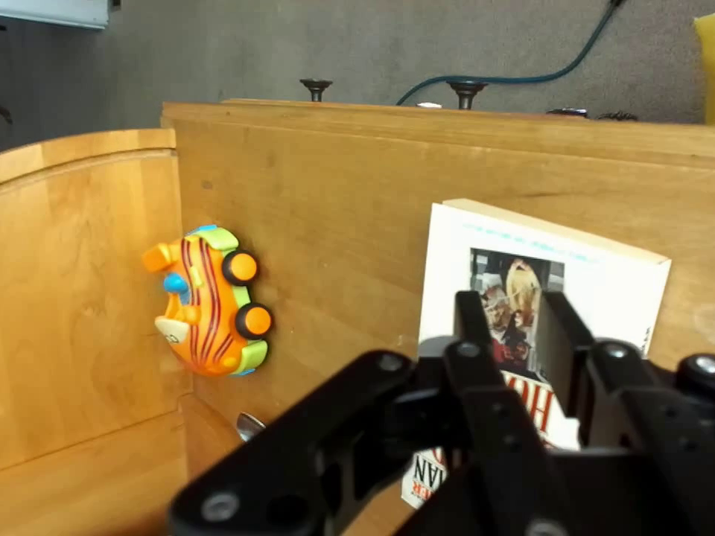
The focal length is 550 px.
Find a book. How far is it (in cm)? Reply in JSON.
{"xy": [507, 255], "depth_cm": 24.0}
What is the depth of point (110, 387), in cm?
51.6
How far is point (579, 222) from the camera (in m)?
0.239
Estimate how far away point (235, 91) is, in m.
1.917
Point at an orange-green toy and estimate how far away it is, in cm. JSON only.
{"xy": [212, 324], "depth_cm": 41.4}
